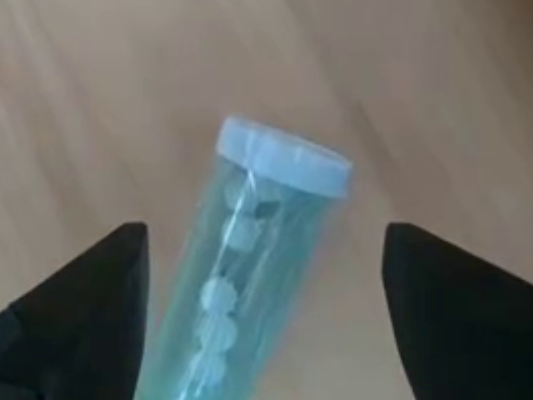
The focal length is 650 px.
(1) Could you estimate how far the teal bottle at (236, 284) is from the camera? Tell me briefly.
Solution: Maybe 13.6 centimetres.
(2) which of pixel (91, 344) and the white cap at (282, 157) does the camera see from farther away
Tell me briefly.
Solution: The white cap at (282, 157).
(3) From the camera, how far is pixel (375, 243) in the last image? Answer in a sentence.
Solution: That's 15.0 centimetres.
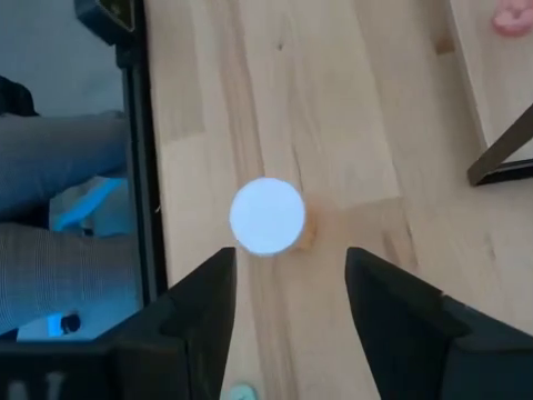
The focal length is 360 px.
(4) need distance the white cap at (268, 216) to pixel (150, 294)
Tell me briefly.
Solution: 14.4 centimetres or so.
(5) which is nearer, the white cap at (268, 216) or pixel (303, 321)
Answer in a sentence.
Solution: The white cap at (268, 216) is nearer the lens.
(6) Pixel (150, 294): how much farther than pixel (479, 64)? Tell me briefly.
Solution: Roughly 8.5 centimetres.
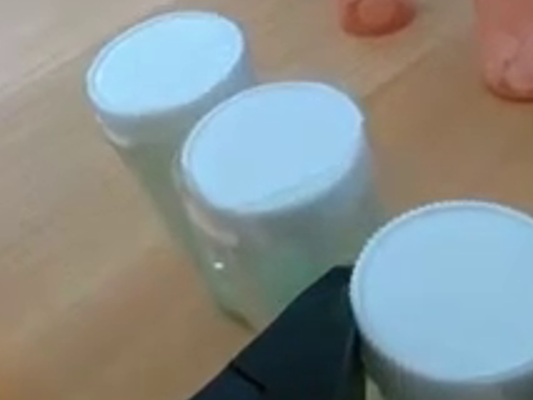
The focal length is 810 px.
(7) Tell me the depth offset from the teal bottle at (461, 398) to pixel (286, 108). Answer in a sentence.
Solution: It's 3.3 centimetres farther away.
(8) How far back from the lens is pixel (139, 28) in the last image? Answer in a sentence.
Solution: Its depth is about 14.1 centimetres.
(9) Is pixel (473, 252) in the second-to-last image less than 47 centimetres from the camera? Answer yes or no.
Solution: yes
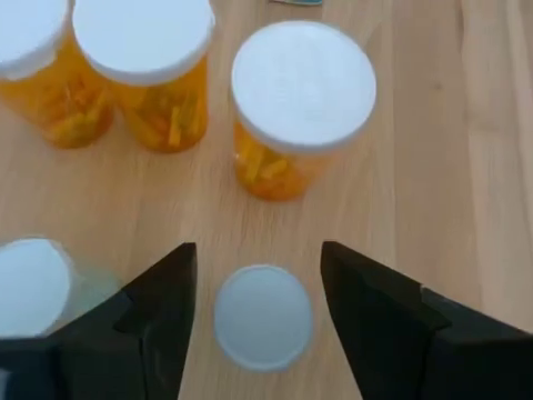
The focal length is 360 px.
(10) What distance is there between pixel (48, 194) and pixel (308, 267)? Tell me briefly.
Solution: Looks like 12.2 centimetres.
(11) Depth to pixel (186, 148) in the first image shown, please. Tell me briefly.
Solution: Estimated at 14.1 centimetres.
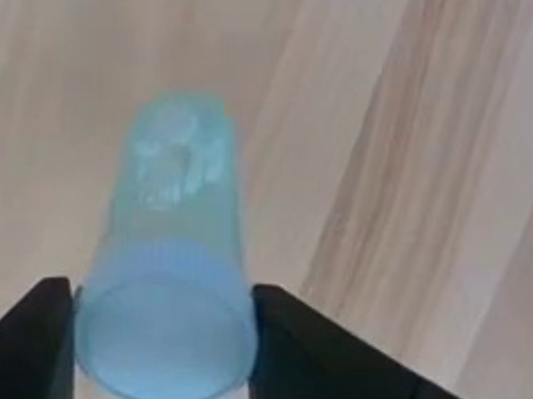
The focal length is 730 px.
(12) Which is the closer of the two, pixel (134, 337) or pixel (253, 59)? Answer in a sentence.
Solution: I'd say pixel (134, 337).
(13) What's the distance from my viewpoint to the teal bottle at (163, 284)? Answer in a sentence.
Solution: It's roughly 9.5 centimetres from the lens.
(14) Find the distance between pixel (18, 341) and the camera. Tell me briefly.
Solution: Around 7.8 centimetres.
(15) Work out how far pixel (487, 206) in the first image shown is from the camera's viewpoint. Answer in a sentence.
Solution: I'd estimate 15.1 centimetres.
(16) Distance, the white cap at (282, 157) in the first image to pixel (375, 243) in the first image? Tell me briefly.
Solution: Roughly 3.6 centimetres.
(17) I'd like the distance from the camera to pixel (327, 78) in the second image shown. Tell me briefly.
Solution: Estimated at 28.4 centimetres.
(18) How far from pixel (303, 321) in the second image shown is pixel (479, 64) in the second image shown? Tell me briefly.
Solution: Around 19.8 centimetres, point to point.
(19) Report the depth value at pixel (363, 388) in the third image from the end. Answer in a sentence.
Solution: Its depth is about 9.4 centimetres.
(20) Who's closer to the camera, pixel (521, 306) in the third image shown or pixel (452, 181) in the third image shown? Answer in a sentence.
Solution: The closer one is pixel (521, 306) in the third image shown.
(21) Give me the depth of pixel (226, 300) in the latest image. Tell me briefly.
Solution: 9.7 centimetres.
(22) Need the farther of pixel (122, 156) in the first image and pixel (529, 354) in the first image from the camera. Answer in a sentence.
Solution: It would be pixel (122, 156) in the first image.
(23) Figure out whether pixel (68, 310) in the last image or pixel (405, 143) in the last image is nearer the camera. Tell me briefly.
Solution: pixel (68, 310) in the last image
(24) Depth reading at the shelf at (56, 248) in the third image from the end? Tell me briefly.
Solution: Maybe 20.1 centimetres.
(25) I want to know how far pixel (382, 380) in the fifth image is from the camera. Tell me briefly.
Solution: About 7.6 centimetres.
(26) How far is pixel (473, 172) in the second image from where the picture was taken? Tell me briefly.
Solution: Close to 22.7 centimetres.
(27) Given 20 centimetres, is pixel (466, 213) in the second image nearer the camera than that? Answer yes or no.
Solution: no
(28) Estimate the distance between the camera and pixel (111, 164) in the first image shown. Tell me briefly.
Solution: 14.1 centimetres.
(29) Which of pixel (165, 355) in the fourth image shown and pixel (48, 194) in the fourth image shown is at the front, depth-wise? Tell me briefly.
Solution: Pixel (165, 355) in the fourth image shown, it seems.
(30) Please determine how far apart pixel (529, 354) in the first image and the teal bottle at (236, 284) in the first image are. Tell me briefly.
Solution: About 7.0 centimetres apart.
